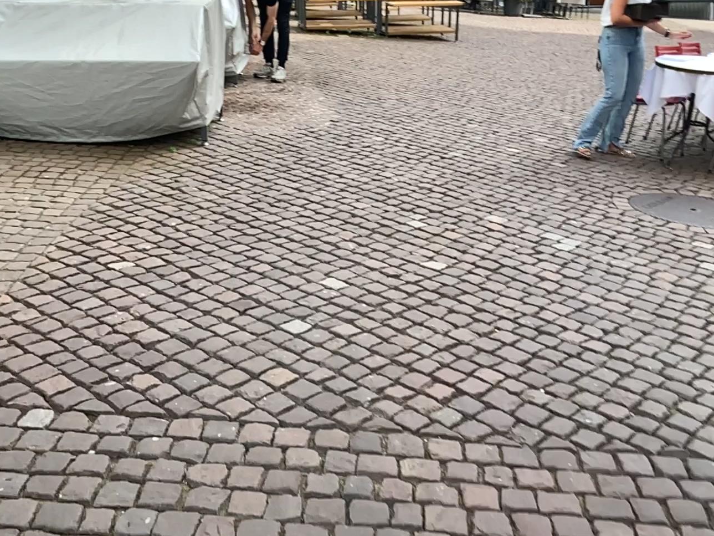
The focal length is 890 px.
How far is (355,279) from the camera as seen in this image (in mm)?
3875

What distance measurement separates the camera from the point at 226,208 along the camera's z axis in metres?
4.72

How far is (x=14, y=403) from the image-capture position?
8.92 feet

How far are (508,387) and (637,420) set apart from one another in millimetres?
419

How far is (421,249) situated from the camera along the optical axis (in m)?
4.31

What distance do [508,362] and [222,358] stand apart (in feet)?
3.34

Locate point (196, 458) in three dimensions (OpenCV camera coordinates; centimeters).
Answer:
(-45, 53, 249)

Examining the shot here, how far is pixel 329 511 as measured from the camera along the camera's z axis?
230 centimetres

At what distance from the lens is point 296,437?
2.63 meters

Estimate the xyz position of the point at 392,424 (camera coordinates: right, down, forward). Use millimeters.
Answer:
(108, 477, 2740)

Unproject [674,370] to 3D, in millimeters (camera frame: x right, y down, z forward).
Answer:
(1158, 372, 3276)

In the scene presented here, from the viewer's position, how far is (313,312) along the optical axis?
350cm

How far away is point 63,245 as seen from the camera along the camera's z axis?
4.04m

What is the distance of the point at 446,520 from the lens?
7.54ft
